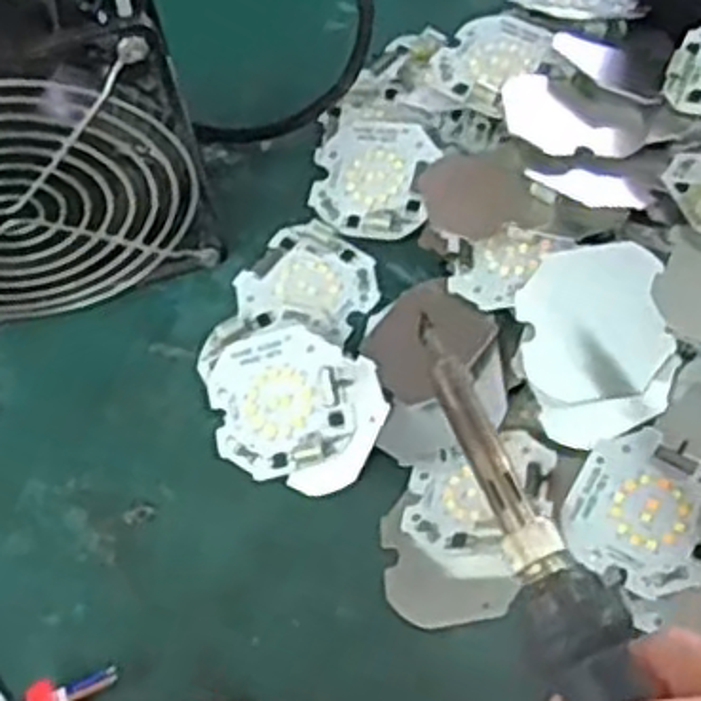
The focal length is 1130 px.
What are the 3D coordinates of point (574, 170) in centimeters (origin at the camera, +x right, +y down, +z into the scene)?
(7.4, -6.0, 36.9)

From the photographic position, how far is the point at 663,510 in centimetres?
33.5

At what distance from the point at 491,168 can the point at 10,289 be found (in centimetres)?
16.8

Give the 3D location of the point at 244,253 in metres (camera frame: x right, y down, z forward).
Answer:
(-0.038, -0.035, 0.412)

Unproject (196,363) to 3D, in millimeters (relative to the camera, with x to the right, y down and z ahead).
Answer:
(-53, 5, 393)

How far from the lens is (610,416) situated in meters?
0.35

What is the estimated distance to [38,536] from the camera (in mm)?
369

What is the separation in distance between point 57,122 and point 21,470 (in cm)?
11.8

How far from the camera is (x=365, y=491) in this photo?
364 mm

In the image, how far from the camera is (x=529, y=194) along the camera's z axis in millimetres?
369

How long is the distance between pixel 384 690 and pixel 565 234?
0.15m

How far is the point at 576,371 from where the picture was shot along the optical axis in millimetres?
352

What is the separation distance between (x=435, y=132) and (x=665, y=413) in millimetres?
146

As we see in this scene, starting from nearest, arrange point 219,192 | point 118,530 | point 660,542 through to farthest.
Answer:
point 660,542
point 118,530
point 219,192

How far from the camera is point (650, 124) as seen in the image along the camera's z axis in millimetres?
387

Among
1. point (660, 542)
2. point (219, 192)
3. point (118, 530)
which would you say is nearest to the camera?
point (660, 542)

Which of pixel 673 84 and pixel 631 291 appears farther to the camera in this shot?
pixel 673 84

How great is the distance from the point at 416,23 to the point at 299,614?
0.802ft

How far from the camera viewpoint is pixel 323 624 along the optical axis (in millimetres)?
347

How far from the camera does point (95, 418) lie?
0.39 meters

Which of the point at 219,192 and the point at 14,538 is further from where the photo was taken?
the point at 219,192

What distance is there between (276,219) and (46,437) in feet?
0.37
